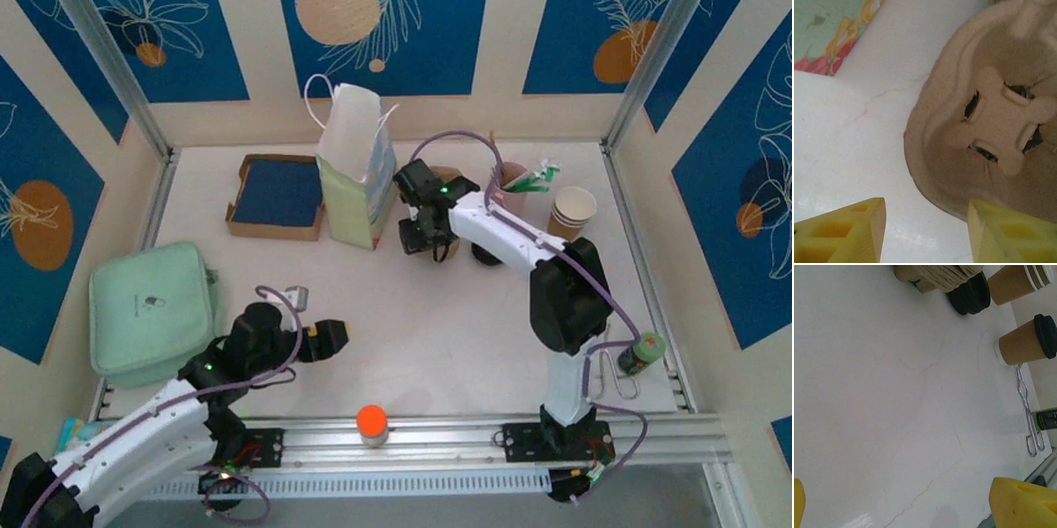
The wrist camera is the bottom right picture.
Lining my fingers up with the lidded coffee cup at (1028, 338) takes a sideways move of 25.1 centimeters to the right.
